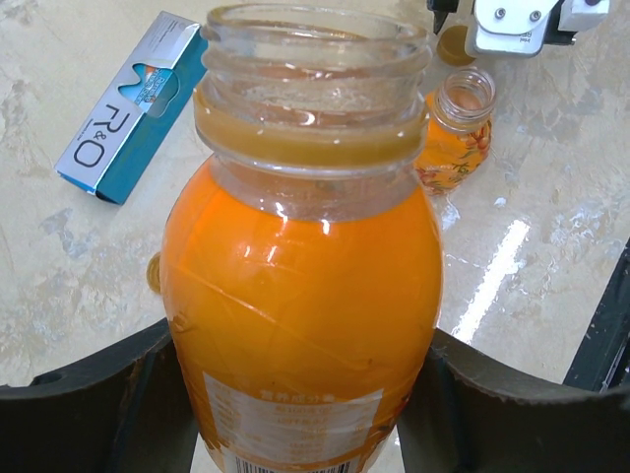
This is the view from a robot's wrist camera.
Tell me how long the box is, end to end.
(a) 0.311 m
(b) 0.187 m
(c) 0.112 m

(b)

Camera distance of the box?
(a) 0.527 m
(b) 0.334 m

(b)

